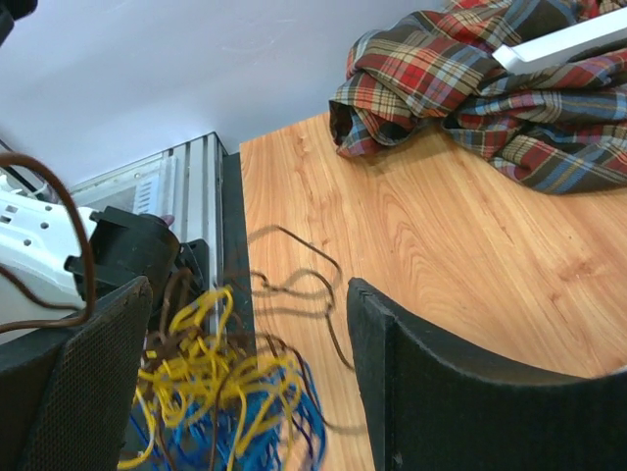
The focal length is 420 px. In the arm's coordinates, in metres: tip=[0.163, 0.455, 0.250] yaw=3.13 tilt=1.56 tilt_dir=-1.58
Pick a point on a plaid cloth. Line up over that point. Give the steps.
Plaid cloth: at (565, 125)
Going straight down, the gripper lands at: (361, 447)
Gap right in the image ≈ 0.235 m
Gap up in the image ≈ 0.250 m
Image right, in the arm's axes = (cos(yaw), sin(yaw)) = (cos(3.13), sin(3.13)) = (-1.000, 0.012)
Image up, in the arm's axes = (-sin(yaw), cos(yaw)) = (-0.012, -1.000)
Move = gap right · image right + gap up · image up = 0.235 · (-1.000, 0.012) + 0.250 · (-0.012, -1.000) = (-0.238, -0.247) m
Target = tip + move = (0.163, 0.455) + (-0.238, -0.247) = (-0.075, 0.208) m
Distance to move = √((-0.238)² + (-0.247)²) = 0.343 m
Lined up before the move (within 0.02 m)? 0.343 ≥ 0.02, so no
